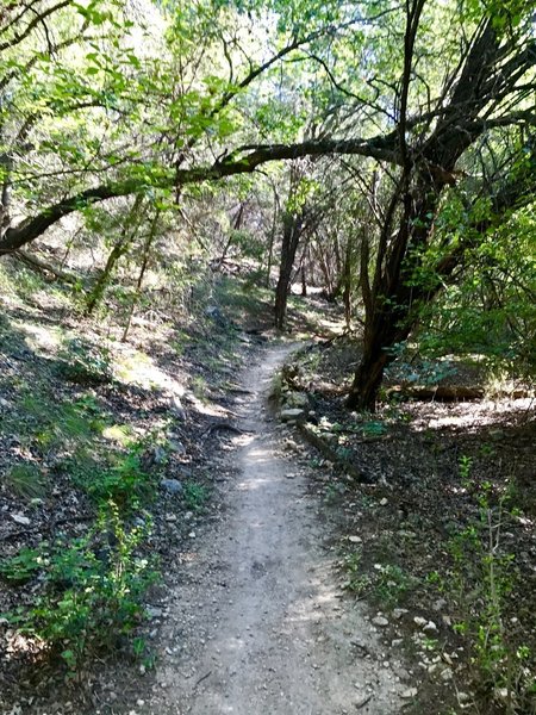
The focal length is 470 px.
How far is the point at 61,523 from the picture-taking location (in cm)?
427

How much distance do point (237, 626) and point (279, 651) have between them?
0.41 meters

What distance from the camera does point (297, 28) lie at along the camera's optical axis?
720 cm

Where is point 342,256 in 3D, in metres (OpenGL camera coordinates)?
(4.19, 5.66, -26.34)

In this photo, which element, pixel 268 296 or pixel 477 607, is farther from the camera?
pixel 268 296

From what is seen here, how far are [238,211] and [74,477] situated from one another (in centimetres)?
2432

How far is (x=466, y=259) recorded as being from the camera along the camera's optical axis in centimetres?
563

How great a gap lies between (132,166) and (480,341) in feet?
14.4

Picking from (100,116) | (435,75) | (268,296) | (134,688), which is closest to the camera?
(134,688)

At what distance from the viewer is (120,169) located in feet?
19.3

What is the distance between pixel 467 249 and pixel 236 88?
3.00 m

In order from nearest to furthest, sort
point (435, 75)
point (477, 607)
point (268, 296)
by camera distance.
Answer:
1. point (477, 607)
2. point (435, 75)
3. point (268, 296)

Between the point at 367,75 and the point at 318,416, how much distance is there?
21.0 ft

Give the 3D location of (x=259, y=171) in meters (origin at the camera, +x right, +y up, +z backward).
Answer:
(-0.13, 2.72, -6.83)

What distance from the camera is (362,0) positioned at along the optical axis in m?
6.54

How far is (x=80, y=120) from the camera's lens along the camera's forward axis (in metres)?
5.06

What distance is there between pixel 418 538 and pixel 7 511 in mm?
3926

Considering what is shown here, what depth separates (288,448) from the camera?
757cm

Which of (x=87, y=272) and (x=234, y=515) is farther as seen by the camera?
(x=87, y=272)

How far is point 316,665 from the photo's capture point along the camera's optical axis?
132 inches

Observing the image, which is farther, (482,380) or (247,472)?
(482,380)

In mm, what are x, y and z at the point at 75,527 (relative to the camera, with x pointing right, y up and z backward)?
(-1764, -1557, -4297)

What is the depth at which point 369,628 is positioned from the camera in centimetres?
366
